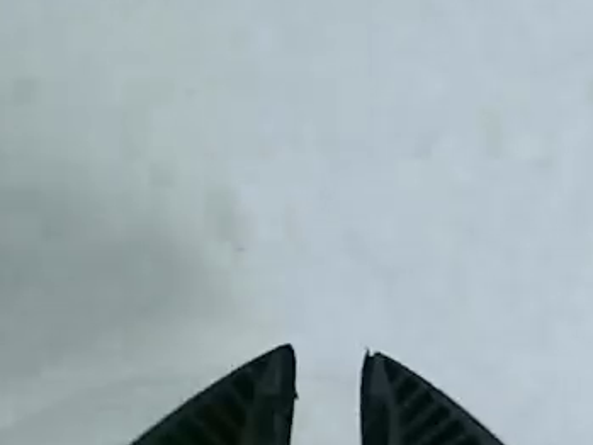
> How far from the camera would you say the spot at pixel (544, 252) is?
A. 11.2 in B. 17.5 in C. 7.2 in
C.
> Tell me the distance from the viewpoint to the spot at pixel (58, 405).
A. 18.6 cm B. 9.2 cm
A.
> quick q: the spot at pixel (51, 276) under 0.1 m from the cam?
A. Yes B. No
B.
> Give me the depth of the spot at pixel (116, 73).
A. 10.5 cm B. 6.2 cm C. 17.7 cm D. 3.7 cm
C.
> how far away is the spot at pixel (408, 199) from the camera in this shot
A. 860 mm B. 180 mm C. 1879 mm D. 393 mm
B.
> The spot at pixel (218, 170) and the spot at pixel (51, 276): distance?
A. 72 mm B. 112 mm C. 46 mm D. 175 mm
C.
